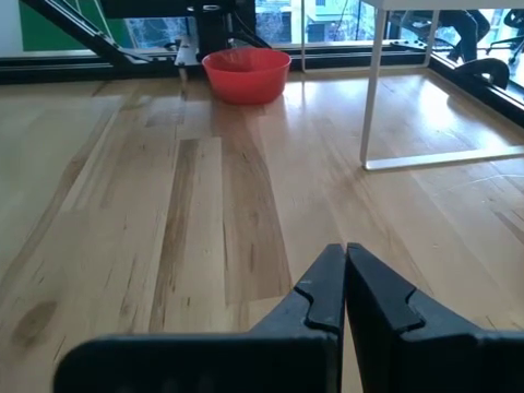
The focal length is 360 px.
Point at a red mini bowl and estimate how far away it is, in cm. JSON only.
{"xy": [252, 76], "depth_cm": 44.6}
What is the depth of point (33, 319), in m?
0.212
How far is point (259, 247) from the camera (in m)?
0.266
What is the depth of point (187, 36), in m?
0.642
